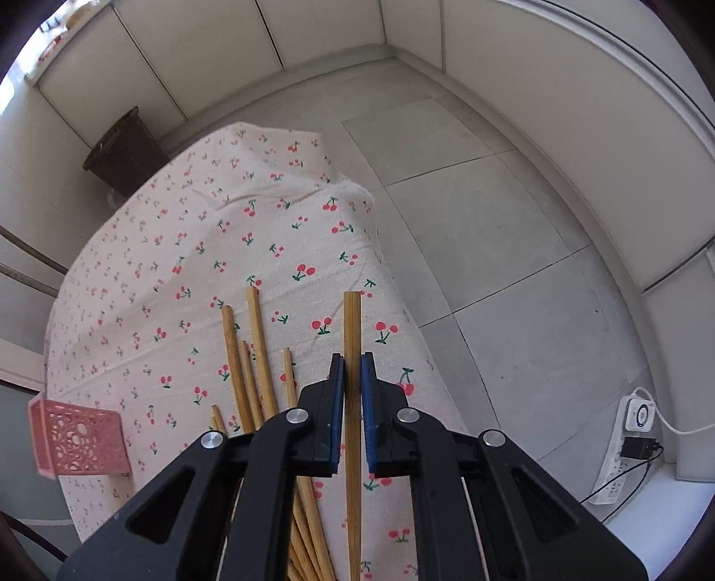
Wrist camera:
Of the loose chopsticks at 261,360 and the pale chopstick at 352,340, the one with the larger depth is the loose chopsticks.
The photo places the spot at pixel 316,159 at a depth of 30.7 centimeters.
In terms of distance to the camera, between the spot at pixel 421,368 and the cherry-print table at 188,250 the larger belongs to the cherry-print table at 188,250.
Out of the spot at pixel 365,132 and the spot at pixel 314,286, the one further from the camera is the spot at pixel 365,132.
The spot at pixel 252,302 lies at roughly 19.5 centimeters from the camera.
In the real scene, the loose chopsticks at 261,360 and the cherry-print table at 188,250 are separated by 13.4 centimeters, point to point.
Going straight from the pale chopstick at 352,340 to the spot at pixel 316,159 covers 27.0 centimeters.
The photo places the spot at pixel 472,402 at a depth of 37.7 centimeters.
